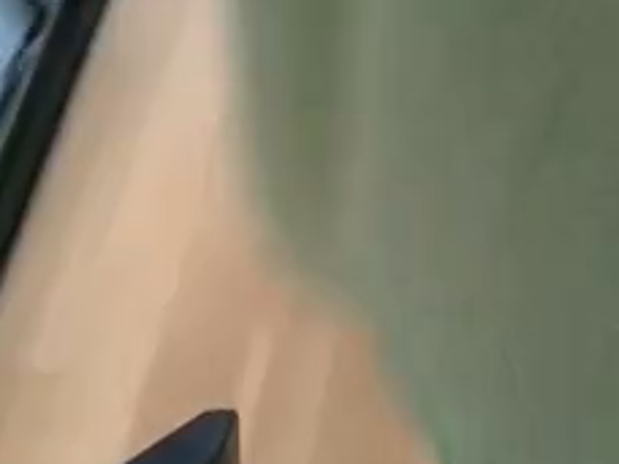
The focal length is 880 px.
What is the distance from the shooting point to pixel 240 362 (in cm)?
44.2

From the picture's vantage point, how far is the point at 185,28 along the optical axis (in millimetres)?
548

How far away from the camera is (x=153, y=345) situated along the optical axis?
45.4cm

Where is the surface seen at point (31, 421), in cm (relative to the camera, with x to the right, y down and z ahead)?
(-14.2, 9.8, 44.7)

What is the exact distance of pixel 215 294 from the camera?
0.461 m

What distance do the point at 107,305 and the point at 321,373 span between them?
0.407 feet

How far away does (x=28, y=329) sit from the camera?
47.1cm

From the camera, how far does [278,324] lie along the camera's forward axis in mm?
447

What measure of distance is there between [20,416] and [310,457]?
0.154 metres

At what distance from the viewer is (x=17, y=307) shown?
0.479m

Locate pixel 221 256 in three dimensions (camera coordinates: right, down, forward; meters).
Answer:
(-0.047, 0.014, 0.471)

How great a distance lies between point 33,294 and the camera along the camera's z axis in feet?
1.578

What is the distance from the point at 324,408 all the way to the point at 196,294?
0.308ft

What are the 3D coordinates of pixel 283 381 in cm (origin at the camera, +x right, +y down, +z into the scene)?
(-1.3, 7.4, 43.3)

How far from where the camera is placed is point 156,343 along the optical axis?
45.5 cm

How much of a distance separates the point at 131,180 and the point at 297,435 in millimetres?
180

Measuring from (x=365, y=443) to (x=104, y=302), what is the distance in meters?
0.161
